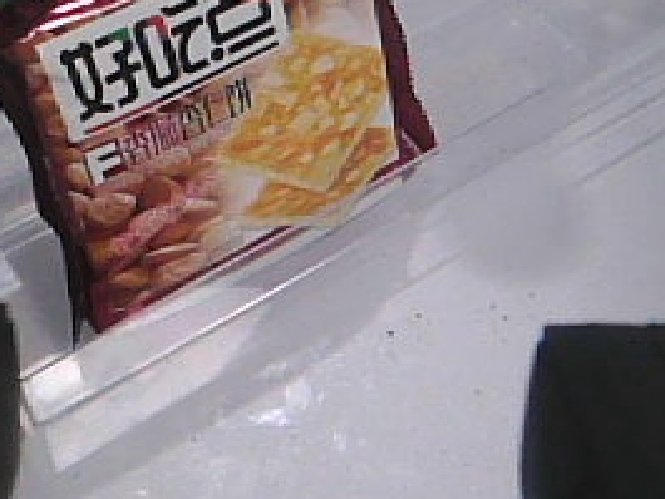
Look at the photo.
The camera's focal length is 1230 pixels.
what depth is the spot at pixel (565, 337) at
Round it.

Depth: 11 centimeters.

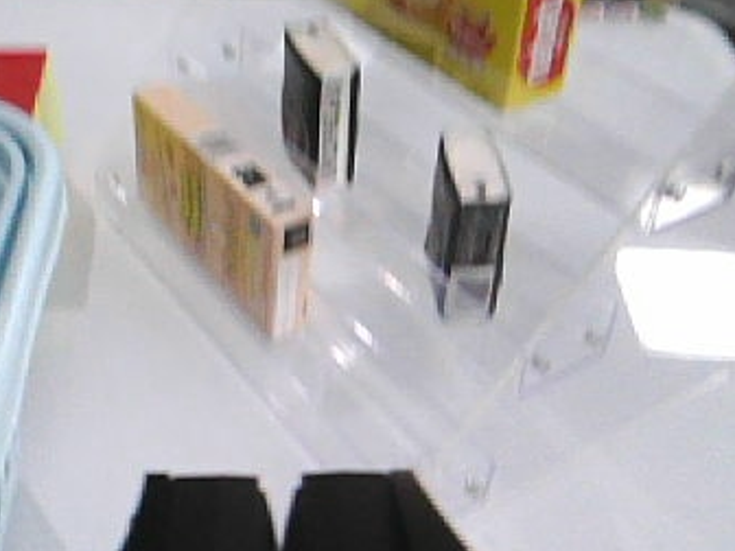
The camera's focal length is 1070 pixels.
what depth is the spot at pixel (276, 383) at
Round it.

Depth: 56 centimeters.

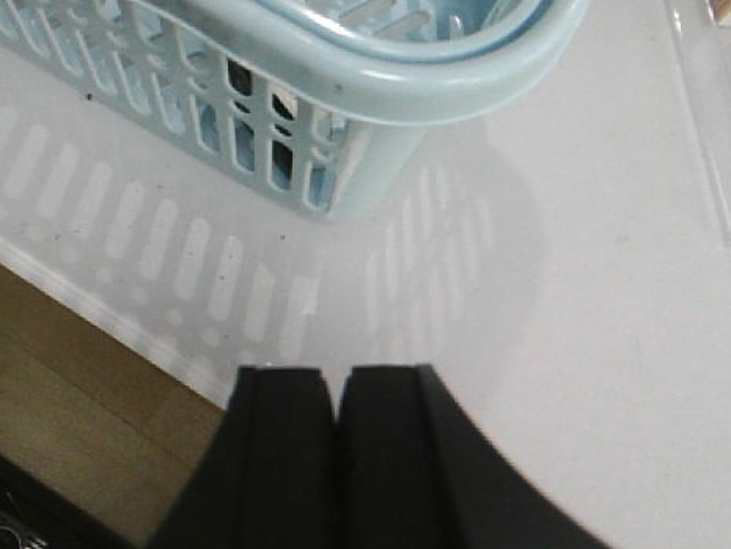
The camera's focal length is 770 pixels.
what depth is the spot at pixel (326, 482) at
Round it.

Depth: 9 centimeters.

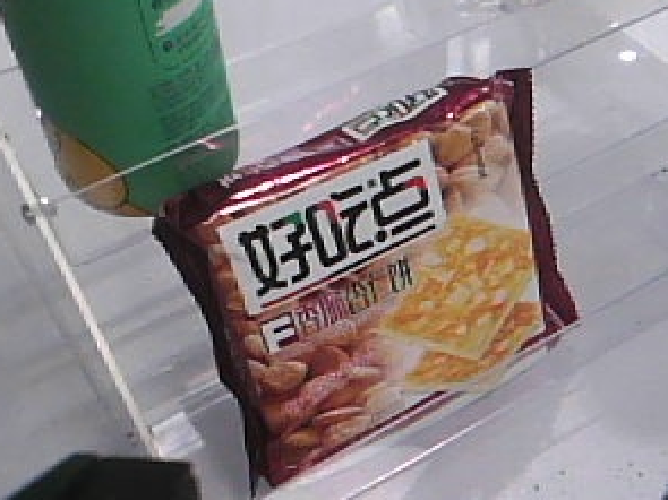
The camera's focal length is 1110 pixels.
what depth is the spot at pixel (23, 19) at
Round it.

Depth: 35 centimeters.

